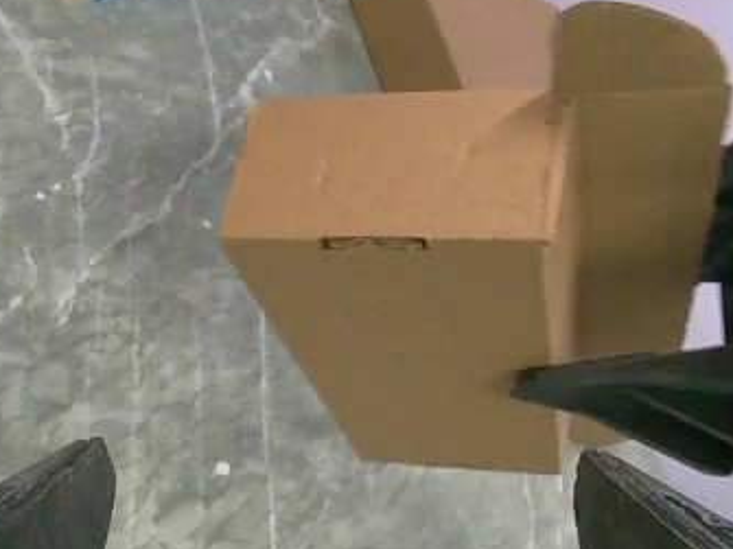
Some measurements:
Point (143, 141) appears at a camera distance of 43.9 cm.
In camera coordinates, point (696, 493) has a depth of 78.4 cm.
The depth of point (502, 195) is 22.8 cm.
